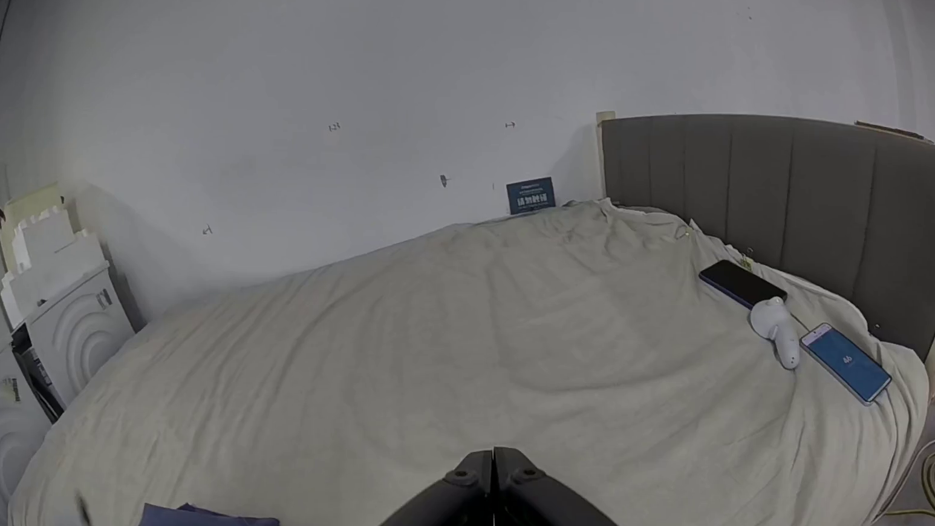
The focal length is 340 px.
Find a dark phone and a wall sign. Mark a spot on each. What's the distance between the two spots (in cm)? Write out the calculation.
Dark phone: at (735, 281), depth ≈ 52.3 cm
Wall sign: at (528, 194), depth ≈ 124.9 cm
Difference across the image ≈ 48.4 cm
Depth difference = 124.9 − 52.3 = 72.6 cm
Total distance = √(difference across the image² + depth difference²) = √(48.4² + 72.6²) = 87.3 cm
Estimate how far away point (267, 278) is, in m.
1.163
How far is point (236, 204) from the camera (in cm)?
102.1
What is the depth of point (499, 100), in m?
1.080
